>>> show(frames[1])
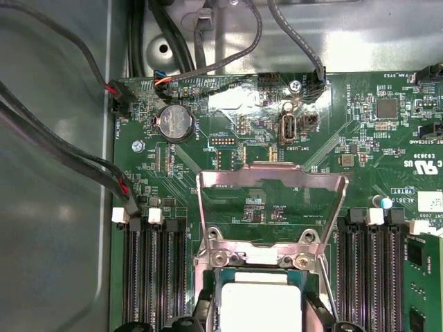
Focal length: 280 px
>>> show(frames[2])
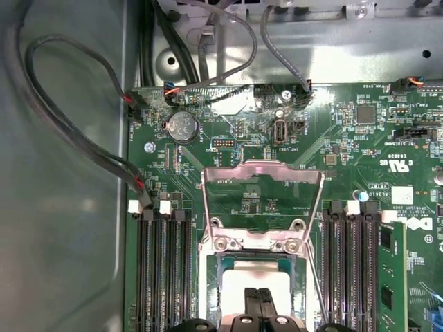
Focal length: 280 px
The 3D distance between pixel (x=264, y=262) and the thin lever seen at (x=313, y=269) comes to 3.1cm.
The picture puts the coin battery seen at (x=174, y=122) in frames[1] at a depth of 16.2cm.
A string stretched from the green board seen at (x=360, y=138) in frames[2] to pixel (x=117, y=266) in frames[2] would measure 18.3cm.
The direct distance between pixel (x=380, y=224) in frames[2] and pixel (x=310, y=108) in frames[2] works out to 8.5cm.
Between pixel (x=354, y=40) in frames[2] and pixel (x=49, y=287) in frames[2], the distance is 24.0cm.
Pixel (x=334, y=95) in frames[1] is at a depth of 16.0cm.
